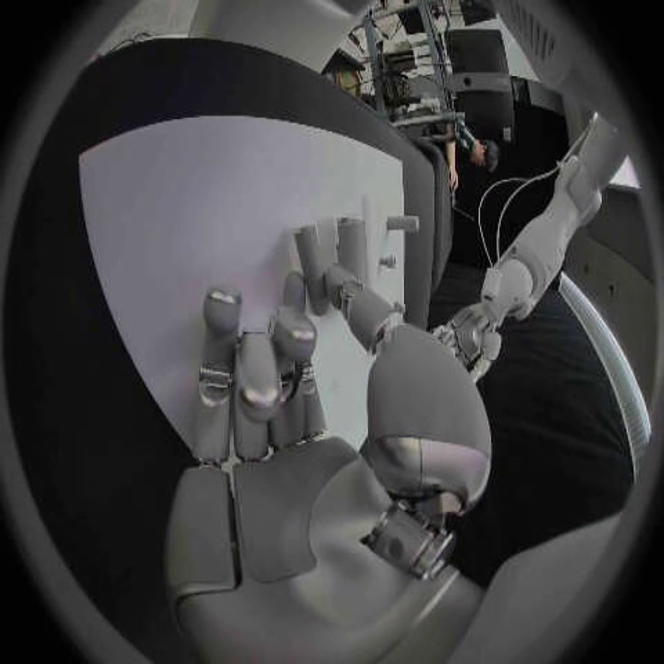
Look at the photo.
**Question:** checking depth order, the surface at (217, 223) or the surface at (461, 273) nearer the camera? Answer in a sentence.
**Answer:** Between the surface at (217, 223) and the surface at (461, 273), the lens is nearest to the surface at (217, 223).

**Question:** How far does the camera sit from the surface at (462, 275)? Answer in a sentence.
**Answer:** Seen from the camera, the surface at (462, 275) lies at a depth of 2.045 m.

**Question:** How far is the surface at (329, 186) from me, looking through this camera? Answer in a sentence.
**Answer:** The distance between the lens and the surface at (329, 186) is 0.157 m.

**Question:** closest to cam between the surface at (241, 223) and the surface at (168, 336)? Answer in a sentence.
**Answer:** Comparing how far the surface at (241, 223) and the surface at (168, 336) are from the camera, the nearer is the surface at (168, 336).

